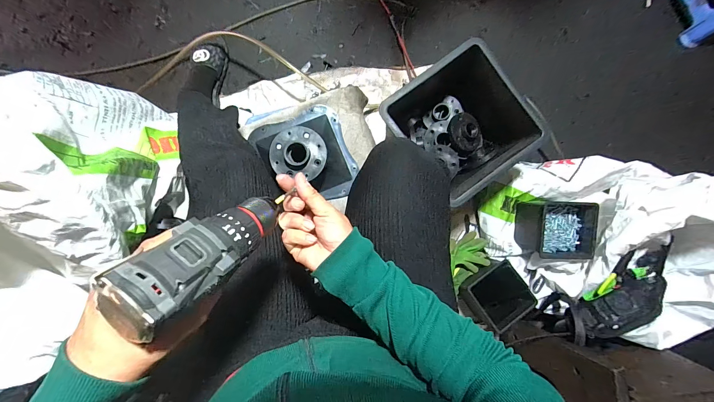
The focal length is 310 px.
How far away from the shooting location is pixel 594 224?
69.3cm

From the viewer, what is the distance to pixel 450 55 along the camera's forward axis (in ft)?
2.063

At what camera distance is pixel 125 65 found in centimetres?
82.3

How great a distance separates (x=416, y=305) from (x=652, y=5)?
48.45 inches

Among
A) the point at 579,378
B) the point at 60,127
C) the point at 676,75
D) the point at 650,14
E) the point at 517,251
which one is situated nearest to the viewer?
the point at 60,127

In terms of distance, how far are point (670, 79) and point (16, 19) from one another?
79.35 inches

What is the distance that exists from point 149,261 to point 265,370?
22.2cm

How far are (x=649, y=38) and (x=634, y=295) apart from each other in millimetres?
832

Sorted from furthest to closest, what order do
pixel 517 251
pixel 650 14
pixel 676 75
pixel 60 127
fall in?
pixel 676 75
pixel 650 14
pixel 517 251
pixel 60 127

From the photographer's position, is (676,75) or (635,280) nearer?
(635,280)

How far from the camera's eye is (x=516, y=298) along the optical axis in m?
0.746

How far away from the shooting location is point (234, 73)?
854 millimetres

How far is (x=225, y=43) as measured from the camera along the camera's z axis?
32.30 inches

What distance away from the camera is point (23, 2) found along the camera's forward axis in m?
0.845

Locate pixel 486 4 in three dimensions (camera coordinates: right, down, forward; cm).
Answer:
(38.4, -58.3, 90.5)

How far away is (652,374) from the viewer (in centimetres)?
66.6

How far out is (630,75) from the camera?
1009mm

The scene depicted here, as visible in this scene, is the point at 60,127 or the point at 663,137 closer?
the point at 60,127

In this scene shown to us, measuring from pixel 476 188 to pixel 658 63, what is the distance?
87.5cm

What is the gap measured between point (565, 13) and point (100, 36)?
4.434ft

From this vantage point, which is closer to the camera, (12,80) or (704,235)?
(12,80)

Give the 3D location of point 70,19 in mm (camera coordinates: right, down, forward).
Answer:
(-791, -502, 843)

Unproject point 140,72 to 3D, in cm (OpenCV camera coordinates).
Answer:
(-59.0, -34.9, 83.1)
